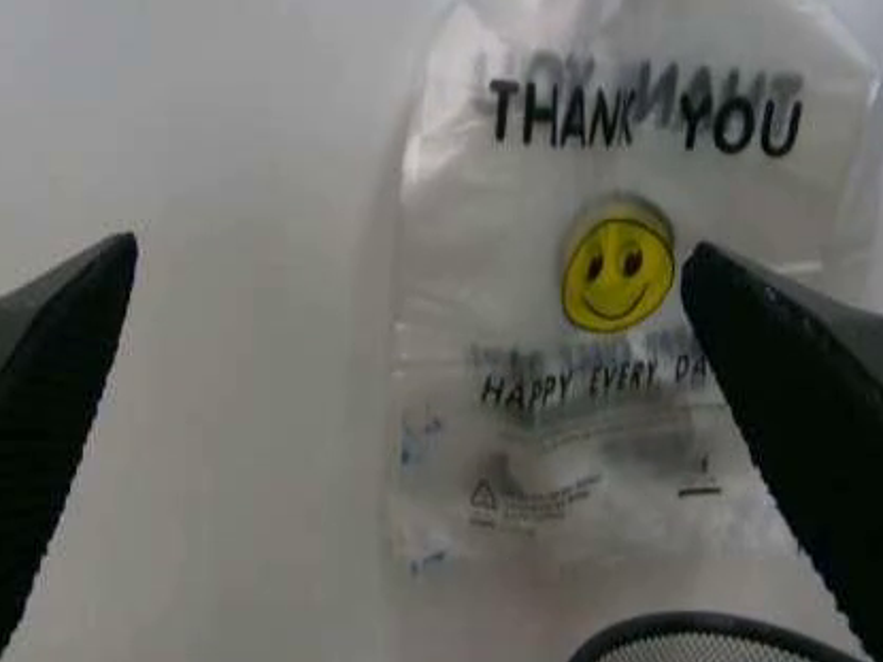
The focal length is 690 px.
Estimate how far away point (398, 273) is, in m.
0.462
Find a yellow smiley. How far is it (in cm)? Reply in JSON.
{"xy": [622, 269], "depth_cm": 49.0}
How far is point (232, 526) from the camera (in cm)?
54.2
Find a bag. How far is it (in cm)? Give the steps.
Position in the image: (645, 88)
Edges: (405, 149), (877, 167)
Apparent size = √((877 − 405)² + (167 − 149)²) = 472 px
Real size ≈ 33.1 cm
Depth = focal length × real size / apparent size = 690 × 33.1 / 472 = 48.4 cm
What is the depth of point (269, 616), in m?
0.565
